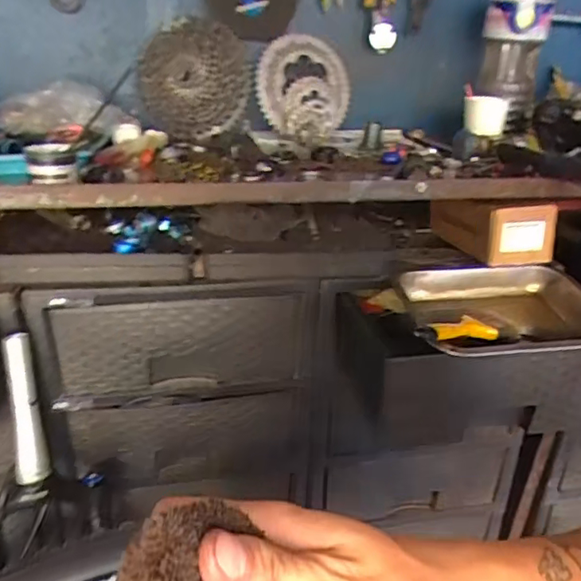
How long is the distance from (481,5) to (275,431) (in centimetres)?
100.8

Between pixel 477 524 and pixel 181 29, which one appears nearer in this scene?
pixel 181 29

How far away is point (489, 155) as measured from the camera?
844mm

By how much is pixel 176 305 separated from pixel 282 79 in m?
0.438

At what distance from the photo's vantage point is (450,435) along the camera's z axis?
66.1 centimetres

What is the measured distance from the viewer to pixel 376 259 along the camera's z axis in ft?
2.304

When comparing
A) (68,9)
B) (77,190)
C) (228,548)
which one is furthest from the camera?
(68,9)

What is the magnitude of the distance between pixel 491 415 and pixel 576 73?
29.62 inches

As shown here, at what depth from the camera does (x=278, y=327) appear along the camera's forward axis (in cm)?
75.2

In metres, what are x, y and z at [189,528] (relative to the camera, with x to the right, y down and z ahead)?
(-0.036, 0.084, 0.194)

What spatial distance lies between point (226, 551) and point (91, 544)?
1.367 ft

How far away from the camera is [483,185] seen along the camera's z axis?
0.685 m

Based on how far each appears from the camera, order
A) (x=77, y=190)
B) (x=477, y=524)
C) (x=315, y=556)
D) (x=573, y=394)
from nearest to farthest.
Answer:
(x=315, y=556) → (x=77, y=190) → (x=573, y=394) → (x=477, y=524)

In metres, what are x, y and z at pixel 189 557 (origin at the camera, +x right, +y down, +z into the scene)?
(-0.035, 0.092, 0.188)

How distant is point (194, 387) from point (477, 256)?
0.437 m

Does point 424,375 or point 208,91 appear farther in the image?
point 208,91

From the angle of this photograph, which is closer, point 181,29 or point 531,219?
point 531,219

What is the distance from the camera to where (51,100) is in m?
0.804

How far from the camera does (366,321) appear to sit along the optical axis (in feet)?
2.570

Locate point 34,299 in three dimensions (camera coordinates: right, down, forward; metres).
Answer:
(-0.305, 0.011, 0.653)

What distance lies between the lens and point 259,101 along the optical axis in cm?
90.0

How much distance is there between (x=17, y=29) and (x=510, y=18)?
765 mm

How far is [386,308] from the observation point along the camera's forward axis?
0.861m
